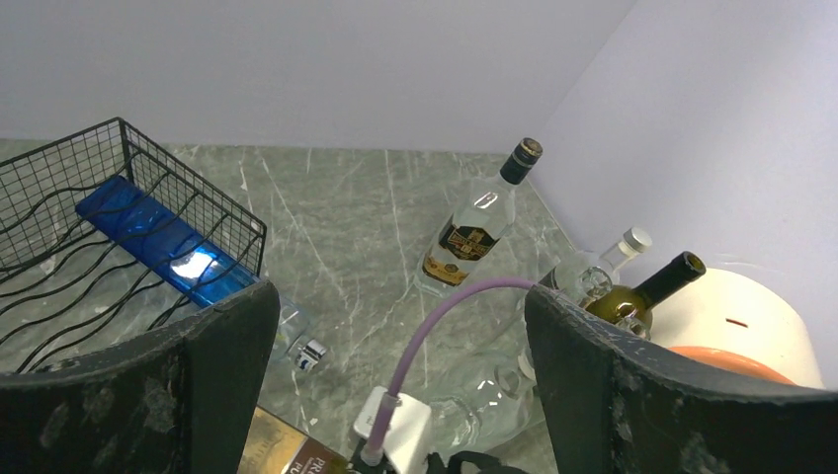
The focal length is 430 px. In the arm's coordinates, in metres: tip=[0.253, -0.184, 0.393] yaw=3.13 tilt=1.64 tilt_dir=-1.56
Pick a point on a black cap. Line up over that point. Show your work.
Black cap: pixel (528, 152)
Where the gripper would land: below the image
Offset right in the image ≈ 0.179 m
Offset up in the image ≈ 0.306 m
Image right, in the arm's axes = (cos(yaw), sin(yaw)) = (cos(3.13), sin(3.13)) = (-1.000, 0.012)
Image up, in the arm's axes = (-sin(yaw), cos(yaw)) = (-0.012, -1.000)
Move = offset right × image right + offset up × image up = 0.179 × (-1.000, 0.012) + 0.306 × (-0.012, -1.000) = (-0.183, -0.304) m
Goal = tip + move = (0.253, -0.184) + (-0.183, -0.304) = (0.070, -0.488) m
Distance to move = √((-0.183)² + (-0.304)²) = 0.355 m
Lined up before the move (within 0.02 m)? 0.355 ≥ 0.02, so no
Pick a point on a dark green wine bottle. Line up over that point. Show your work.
Dark green wine bottle: pixel (624, 300)
Where the gripper would land: below the image
Offset right in the image ≈ 0.329 m
Offset up in the image ≈ 0.190 m
Image right, in the arm's axes = (cos(yaw), sin(yaw)) = (cos(3.13), sin(3.13)) = (-1.000, 0.012)
Image up, in the arm's axes = (-sin(yaw), cos(yaw)) = (-0.012, -1.000)
Move = offset right × image right + offset up × image up = 0.329 × (-1.000, 0.012) + 0.190 × (-0.012, -1.000) = (-0.331, -0.186) m
Goal = tip + move = (0.253, -0.184) + (-0.331, -0.186) = (-0.078, -0.370) m
Distance to move = √((-0.331)² + (-0.186)²) = 0.380 m
Lined up before the move (within 0.02 m)? 0.380 ≥ 0.02, so no
